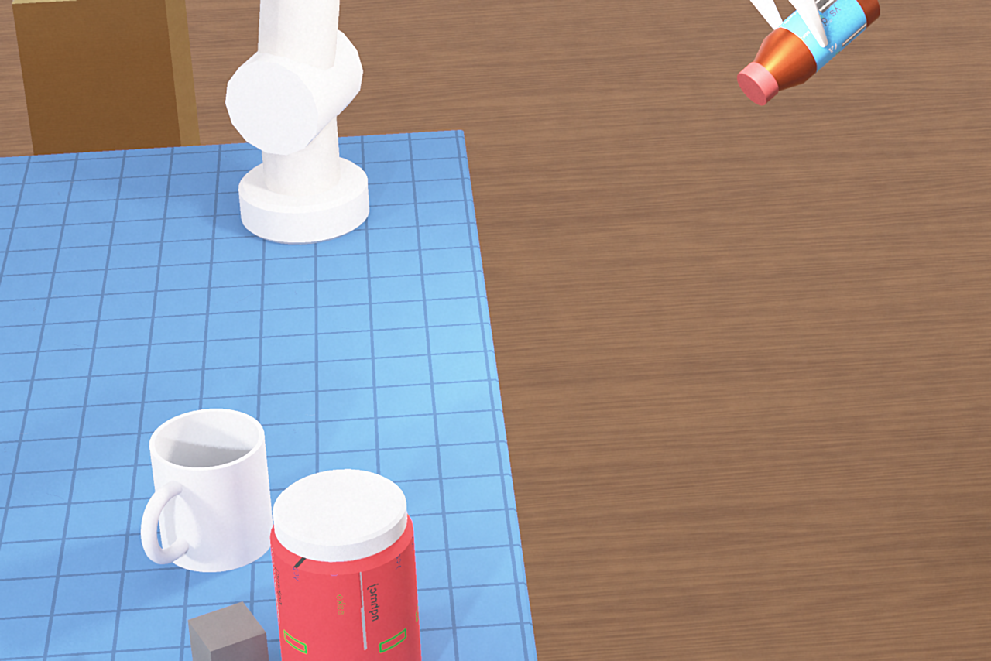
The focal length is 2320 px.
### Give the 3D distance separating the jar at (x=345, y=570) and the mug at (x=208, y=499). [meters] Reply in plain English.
It's about 0.19 metres.

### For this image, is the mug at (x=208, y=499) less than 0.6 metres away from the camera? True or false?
False

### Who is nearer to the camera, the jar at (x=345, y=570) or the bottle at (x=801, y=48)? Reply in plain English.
The closer one is the jar.

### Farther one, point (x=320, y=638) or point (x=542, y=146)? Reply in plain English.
Point (x=542, y=146), by depth.

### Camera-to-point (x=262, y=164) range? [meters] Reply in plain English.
Point (x=262, y=164) sits about 1.97 metres away.

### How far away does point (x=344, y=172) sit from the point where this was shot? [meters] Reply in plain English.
Roughly 1.95 metres from the viewpoint.

